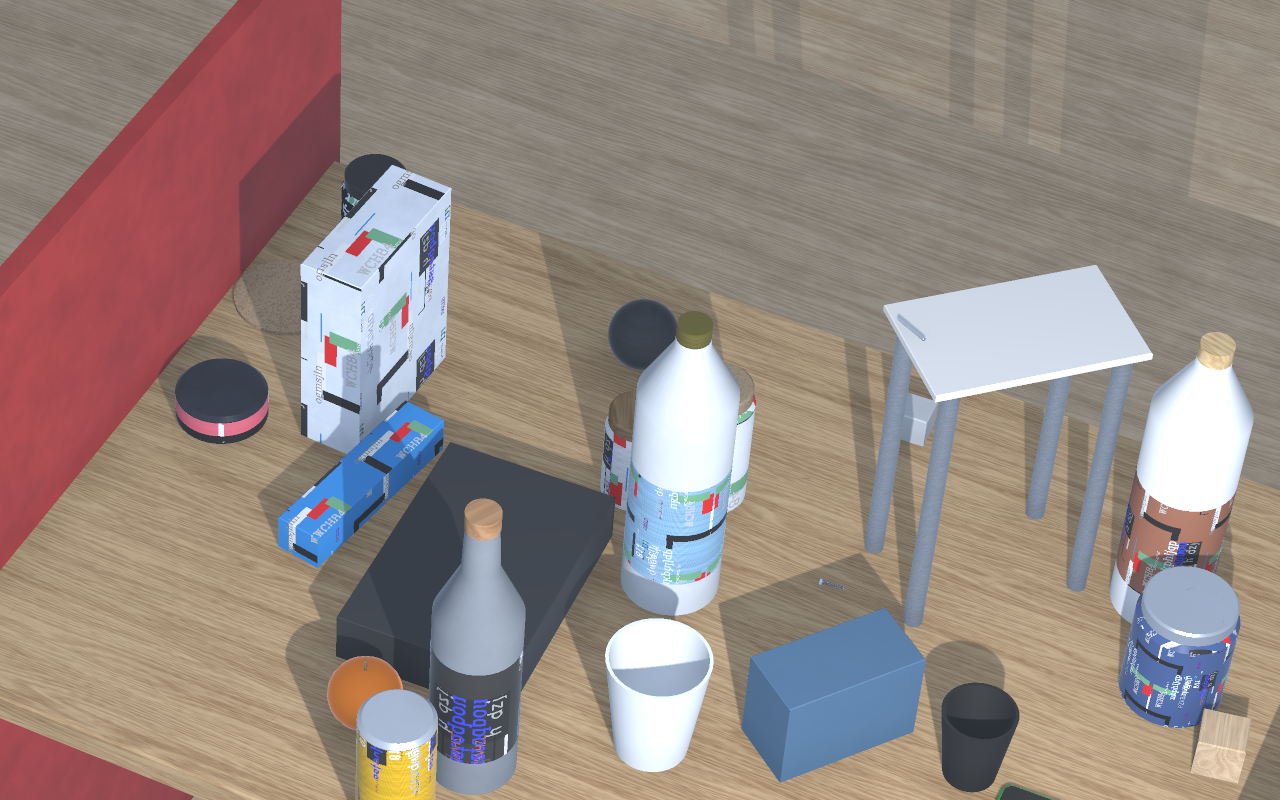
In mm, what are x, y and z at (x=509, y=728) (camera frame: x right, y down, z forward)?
(-108, 272, 3039)

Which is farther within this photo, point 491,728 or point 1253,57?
point 1253,57

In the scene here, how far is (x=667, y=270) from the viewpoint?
4.54 m

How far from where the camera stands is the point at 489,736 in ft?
9.93

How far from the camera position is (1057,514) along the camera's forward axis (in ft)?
11.02

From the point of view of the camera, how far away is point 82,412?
3.28 m

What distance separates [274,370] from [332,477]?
0.19 meters

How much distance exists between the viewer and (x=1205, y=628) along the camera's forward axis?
310.2cm

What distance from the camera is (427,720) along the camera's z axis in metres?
2.97

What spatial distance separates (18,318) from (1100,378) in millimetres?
1734

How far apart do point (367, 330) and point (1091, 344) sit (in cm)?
64.2

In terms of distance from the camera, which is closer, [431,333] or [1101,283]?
[1101,283]

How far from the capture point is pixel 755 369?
3.47 metres

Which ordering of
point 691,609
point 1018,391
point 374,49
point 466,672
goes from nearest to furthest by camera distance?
point 466,672
point 691,609
point 1018,391
point 374,49

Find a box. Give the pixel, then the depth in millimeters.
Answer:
(832,694), 3057 millimeters

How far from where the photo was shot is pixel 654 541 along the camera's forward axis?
317.8 cm

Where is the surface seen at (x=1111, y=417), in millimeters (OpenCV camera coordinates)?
(403, 15, 3138)

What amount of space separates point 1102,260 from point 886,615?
156.2 cm
